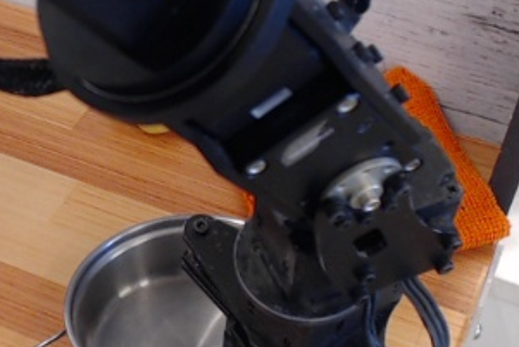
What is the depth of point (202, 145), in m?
0.212
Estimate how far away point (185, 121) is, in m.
0.208
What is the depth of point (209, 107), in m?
0.203
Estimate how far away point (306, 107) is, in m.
0.211
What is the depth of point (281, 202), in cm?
23.3
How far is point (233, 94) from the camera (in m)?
0.202
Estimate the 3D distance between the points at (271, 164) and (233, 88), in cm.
2.3
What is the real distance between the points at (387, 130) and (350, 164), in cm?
1.1
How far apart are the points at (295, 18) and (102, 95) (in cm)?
3.9
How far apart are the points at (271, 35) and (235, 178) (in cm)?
4.8
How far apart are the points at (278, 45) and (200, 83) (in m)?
0.029
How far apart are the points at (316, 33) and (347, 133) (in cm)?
2.7
